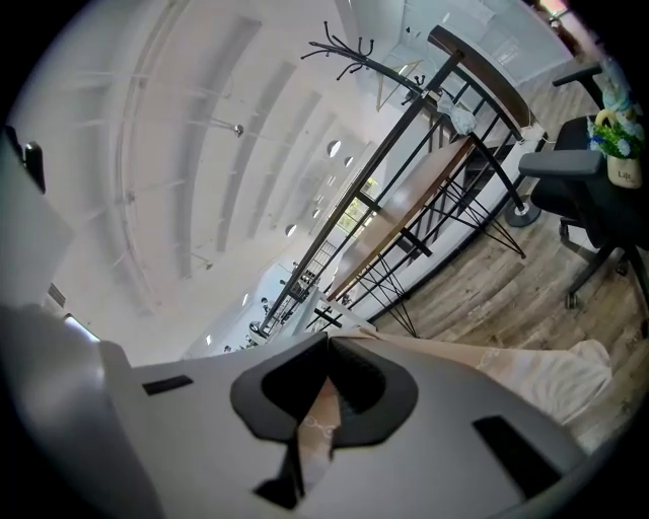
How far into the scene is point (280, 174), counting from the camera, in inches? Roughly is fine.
173in
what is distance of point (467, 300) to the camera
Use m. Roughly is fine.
0.75m
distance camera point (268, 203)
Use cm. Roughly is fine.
485cm
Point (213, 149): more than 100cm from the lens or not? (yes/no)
yes
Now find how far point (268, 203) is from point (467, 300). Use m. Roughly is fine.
5.45m
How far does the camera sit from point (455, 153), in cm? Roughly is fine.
39cm
